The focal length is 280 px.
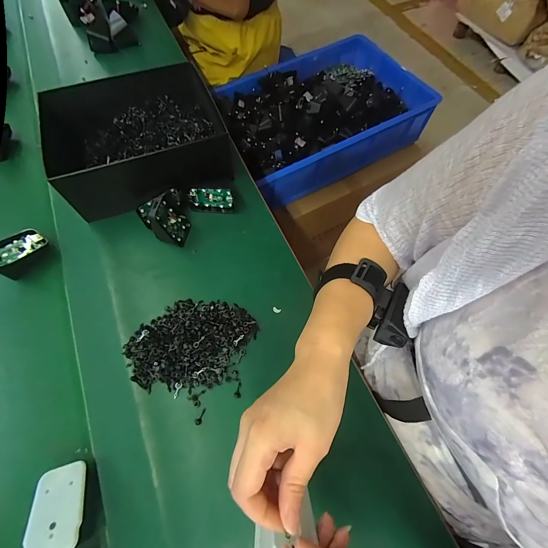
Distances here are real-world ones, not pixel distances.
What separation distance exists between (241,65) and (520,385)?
957mm

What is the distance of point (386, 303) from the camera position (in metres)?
0.288

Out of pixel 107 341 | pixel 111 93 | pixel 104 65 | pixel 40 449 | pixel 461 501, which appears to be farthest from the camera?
pixel 104 65

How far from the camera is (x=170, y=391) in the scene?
12.70 inches

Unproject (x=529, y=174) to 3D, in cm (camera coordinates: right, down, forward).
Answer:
(13.9, -5.4, 15.4)

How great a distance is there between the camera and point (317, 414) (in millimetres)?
200

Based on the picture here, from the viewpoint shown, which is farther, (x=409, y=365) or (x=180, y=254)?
(x=180, y=254)

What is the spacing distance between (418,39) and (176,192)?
2.119 metres

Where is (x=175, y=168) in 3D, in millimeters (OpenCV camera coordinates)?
(-144, -155, 418)

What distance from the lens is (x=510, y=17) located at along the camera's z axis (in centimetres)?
136.2

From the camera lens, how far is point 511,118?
0.556 feet

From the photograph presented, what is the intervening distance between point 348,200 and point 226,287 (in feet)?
2.205

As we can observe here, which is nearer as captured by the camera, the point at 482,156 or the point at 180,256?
the point at 482,156

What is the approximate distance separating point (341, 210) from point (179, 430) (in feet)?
2.664

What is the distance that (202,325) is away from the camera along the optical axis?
1.145 feet

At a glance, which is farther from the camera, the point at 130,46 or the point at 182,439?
the point at 130,46

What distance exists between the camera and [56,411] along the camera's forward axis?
31.6cm

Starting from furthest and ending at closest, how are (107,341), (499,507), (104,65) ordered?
1. (104,65)
2. (107,341)
3. (499,507)

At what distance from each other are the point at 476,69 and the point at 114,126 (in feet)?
6.328

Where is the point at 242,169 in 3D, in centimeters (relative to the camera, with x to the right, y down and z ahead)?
(-5.1, -16.7, 45.4)

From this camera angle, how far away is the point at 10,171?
46.7cm

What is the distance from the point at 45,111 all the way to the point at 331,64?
83.8cm

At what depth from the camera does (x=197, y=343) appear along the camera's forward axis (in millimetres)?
340
